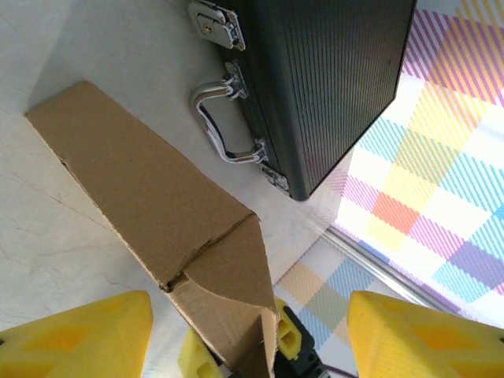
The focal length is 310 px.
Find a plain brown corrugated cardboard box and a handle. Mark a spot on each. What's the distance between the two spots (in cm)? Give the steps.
Plain brown corrugated cardboard box: at (194, 238), depth ≈ 11.1 cm
Handle: at (230, 88), depth ≈ 23.2 cm
Difference across the image ≈ 9.4 cm
Depth difference = 23.2 - 11.1 = 12.1 cm
Distance = √(difference across the image² + depth difference²) = √(9.4² + 12.1²) = 15.3 cm
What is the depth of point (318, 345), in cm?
73.0
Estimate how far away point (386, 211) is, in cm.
67.2
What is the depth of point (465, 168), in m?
0.48
